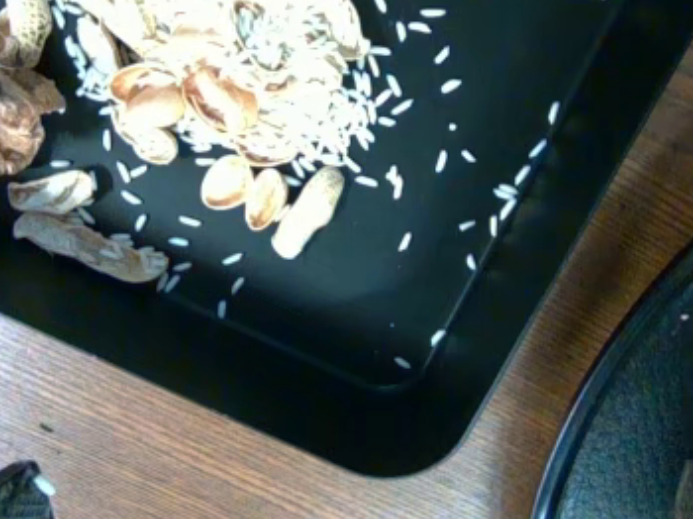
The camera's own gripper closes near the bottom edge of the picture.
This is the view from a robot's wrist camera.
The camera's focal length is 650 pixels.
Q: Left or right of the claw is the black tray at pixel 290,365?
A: left
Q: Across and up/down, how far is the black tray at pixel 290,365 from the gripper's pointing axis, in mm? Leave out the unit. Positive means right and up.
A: -25, -53
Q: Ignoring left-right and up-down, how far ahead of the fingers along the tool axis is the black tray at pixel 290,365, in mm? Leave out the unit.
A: 109
